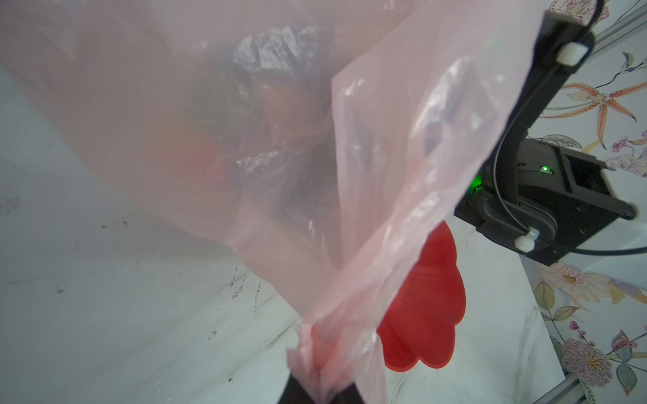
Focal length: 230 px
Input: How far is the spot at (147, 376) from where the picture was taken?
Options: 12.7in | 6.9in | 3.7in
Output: 6.9in
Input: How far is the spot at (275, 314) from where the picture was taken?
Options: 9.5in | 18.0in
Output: 9.5in
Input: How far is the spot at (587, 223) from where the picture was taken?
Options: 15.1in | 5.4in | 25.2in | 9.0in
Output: 5.4in
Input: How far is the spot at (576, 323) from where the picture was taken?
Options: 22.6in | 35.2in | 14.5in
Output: 22.6in
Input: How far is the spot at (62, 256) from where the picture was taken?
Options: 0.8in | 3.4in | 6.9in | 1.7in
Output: 6.9in
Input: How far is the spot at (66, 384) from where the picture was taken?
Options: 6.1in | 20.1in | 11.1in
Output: 6.1in
